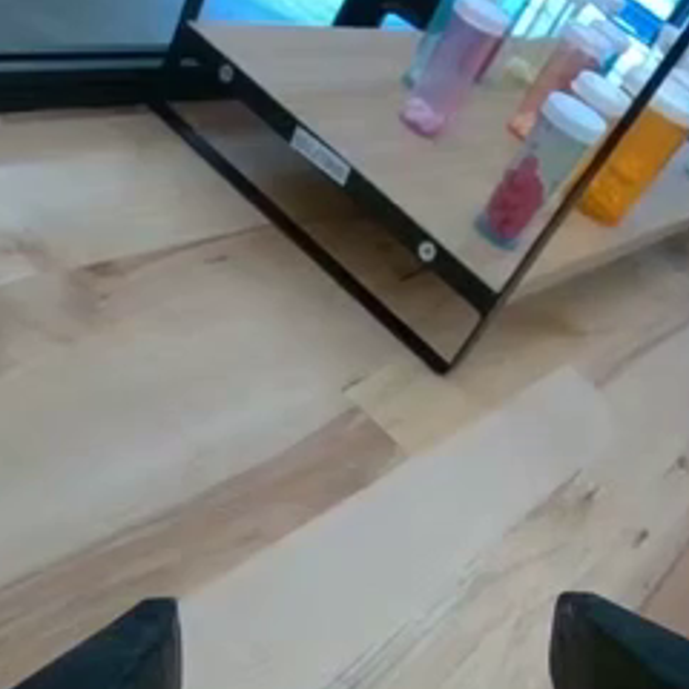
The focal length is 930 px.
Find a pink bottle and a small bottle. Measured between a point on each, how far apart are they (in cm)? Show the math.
Pink bottle: pixel (480, 24), depth: about 41.7 cm
Small bottle: pixel (569, 127), depth: about 36.7 cm
Difference across the image: about 7.0 cm
Depth difference = 41.7 - 36.7 = 5.0 cm
Straight-line distance = sqrt(difference across the image^2 + depth difference^2) = sqrt(7.0^2 + 5.0^2) = 8.6 cm
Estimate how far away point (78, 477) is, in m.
0.279
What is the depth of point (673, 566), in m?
0.378
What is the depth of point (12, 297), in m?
0.320
